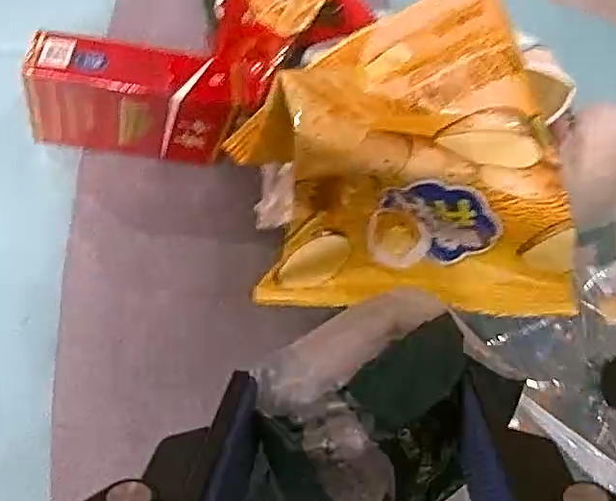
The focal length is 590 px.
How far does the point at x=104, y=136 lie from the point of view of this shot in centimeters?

Along the camera's viewing axis, the point at x=104, y=136 is 26.6 centimeters out.

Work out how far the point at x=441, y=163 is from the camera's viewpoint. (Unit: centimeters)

In this image, the depth of the point at x=441, y=163 is roughly 20.4 centimeters.

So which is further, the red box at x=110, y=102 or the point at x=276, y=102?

Depth comparison of the red box at x=110, y=102 and the point at x=276, y=102: the farther is the red box at x=110, y=102.

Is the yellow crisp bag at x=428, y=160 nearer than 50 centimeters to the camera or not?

yes

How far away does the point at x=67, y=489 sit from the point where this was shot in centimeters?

The camera is separated from the point at x=67, y=489 by 20.9 centimeters.

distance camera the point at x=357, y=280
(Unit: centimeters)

The range from the camera to the point at x=357, y=280 is 21.9 centimeters.

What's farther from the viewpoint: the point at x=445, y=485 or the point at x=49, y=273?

Between the point at x=445, y=485 and the point at x=49, y=273, the more distant from the lens is the point at x=49, y=273.

